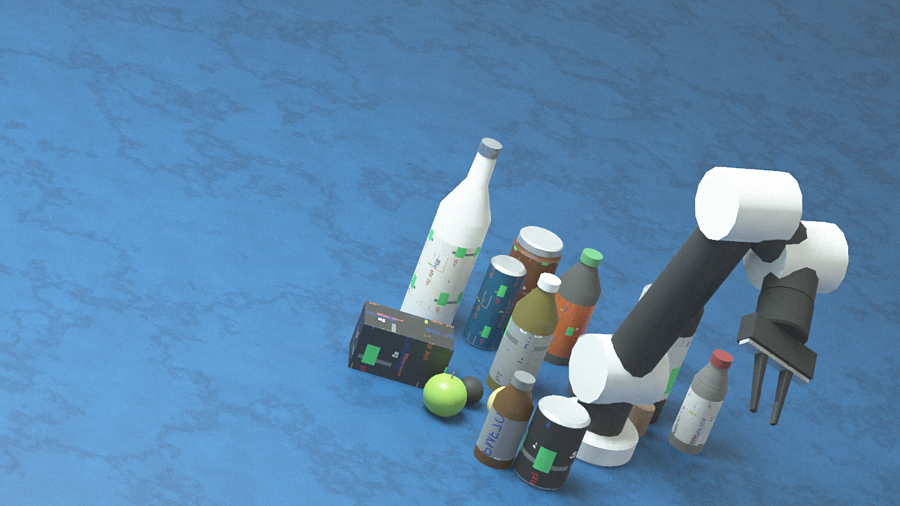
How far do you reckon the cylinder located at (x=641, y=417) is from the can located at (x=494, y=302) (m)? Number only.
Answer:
0.3
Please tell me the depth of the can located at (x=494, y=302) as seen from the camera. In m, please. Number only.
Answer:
4.5
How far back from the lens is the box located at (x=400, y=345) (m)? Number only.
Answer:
4.3
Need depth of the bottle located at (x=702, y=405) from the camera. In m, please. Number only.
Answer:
4.4
